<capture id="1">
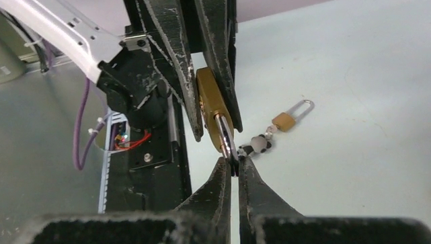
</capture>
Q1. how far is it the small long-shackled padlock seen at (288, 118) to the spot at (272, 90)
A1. About 8.2 centimeters.

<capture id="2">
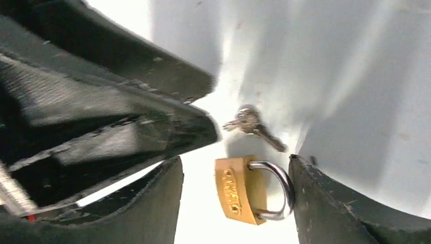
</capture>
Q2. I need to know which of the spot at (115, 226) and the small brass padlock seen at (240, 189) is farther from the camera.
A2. The small brass padlock seen at (240, 189).

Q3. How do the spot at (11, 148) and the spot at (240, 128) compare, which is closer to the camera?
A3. The spot at (11, 148).

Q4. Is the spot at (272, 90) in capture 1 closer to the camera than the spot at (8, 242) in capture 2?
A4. Nope.

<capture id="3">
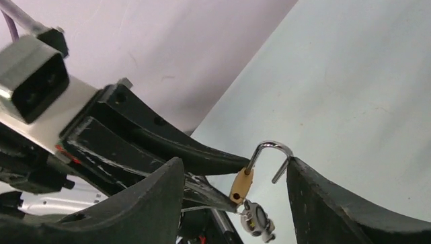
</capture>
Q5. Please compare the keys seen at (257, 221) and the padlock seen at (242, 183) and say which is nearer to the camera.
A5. The padlock.

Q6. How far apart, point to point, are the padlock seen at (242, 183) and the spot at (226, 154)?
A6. About 2.4 centimeters.

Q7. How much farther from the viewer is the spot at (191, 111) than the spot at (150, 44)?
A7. About 12.0 centimeters.

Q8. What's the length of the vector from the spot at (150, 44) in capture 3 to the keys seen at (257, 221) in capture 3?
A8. About 55.5 centimeters.

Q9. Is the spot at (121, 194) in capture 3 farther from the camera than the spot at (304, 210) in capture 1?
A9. Nope.

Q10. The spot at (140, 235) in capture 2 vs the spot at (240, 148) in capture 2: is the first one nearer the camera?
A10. Yep.

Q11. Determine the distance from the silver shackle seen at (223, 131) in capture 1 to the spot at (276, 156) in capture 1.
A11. About 32.5 centimeters.

